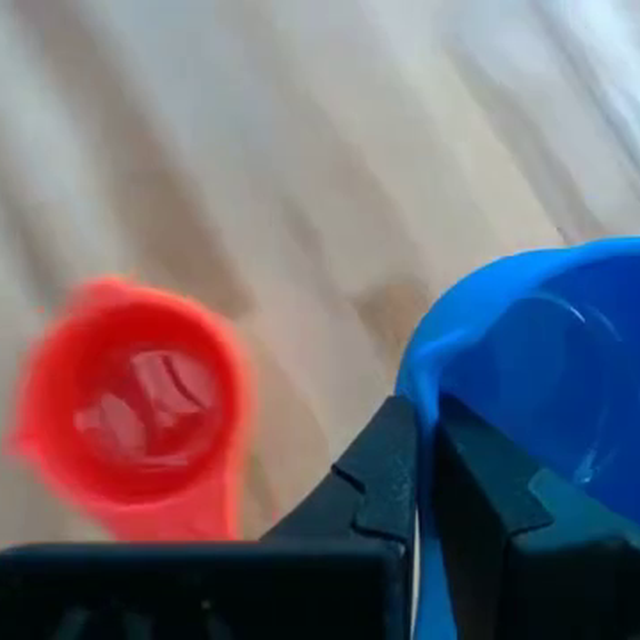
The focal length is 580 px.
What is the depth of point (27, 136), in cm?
27.9
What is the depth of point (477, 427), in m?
0.089
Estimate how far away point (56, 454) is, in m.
0.209
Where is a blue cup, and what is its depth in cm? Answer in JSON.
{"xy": [612, 344], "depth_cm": 14.5}
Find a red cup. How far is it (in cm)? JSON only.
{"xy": [134, 400], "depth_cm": 25.4}
